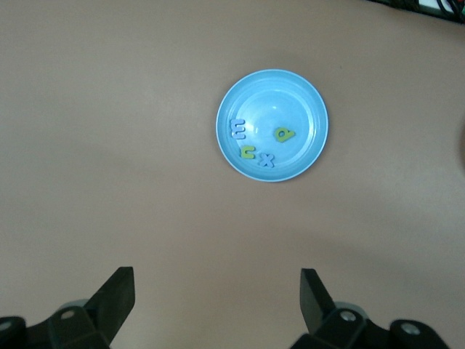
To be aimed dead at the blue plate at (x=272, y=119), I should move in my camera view up.
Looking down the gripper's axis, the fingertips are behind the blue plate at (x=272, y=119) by 37.2 centimeters.
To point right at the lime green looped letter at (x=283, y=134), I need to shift 10.0 centimeters right and 11.1 centimeters up.
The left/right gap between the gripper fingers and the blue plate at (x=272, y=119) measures 7.9 centimeters right.
